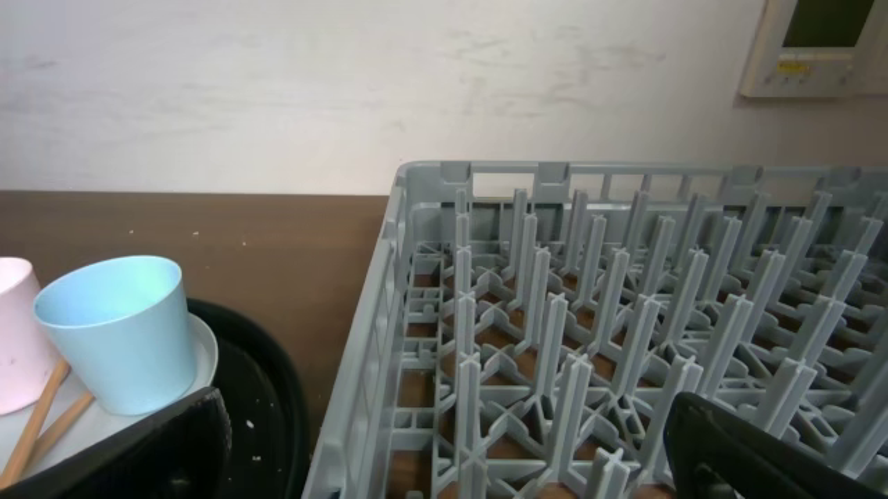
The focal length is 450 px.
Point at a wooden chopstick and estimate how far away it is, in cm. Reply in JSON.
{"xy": [25, 444], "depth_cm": 24.6}
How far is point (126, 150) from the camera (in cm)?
61.8
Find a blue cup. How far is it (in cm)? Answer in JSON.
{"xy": [131, 326], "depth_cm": 25.1}
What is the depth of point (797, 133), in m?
0.571
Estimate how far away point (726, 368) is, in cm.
31.8
